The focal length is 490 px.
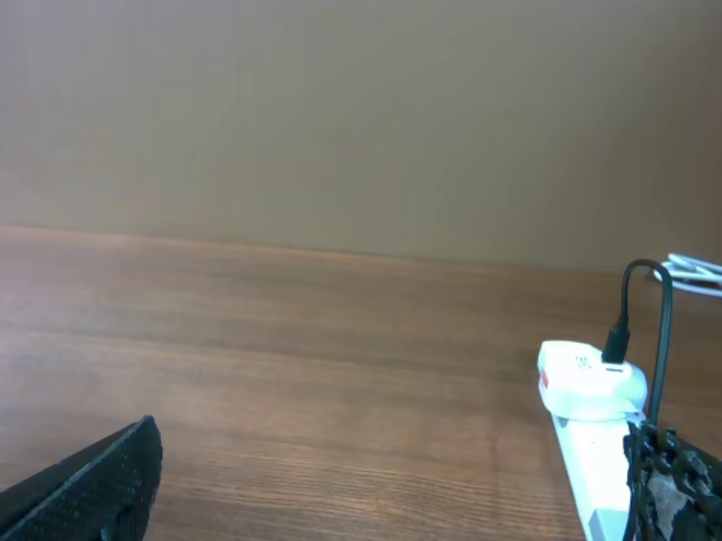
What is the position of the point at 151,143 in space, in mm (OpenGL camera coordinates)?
(-260, 159, -627)

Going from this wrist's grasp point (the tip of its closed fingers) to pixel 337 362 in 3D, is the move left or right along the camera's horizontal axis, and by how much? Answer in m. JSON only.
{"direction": "left", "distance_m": 0.026}

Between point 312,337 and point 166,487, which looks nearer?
point 166,487

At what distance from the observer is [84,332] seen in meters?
0.467

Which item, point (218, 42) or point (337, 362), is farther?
point (218, 42)

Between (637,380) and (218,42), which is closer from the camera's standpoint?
(637,380)

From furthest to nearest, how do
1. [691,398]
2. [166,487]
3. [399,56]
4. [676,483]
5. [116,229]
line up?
[116,229] → [399,56] → [691,398] → [166,487] → [676,483]

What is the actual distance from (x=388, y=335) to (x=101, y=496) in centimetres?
40.1

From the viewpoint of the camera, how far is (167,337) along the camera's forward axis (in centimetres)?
46.2

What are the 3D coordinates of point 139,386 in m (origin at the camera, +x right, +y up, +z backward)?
(-0.175, -0.092, -0.399)

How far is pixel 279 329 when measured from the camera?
480 millimetres

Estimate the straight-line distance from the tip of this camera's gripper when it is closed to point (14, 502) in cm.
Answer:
5.9

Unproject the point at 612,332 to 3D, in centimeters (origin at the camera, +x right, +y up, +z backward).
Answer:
(18.6, -4.6, -34.5)

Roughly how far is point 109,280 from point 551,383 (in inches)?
18.71

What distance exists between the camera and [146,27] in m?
0.569

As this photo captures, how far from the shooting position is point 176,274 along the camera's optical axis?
1.907 feet

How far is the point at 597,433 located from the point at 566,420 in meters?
0.023

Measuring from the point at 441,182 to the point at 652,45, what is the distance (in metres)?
0.274

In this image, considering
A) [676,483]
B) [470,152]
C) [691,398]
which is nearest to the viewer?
[676,483]

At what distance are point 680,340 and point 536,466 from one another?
0.263 meters

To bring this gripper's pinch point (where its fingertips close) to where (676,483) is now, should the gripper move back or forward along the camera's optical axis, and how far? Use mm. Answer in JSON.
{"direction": "back", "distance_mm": 18}

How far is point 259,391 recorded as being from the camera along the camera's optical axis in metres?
0.396

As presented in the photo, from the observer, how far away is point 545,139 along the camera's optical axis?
0.564 metres

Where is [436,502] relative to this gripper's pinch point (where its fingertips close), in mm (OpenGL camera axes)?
(41, -112, -209)

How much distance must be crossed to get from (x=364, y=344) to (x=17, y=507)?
39.9 centimetres

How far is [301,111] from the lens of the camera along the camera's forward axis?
0.586 m

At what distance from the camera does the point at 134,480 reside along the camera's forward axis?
0.088 metres
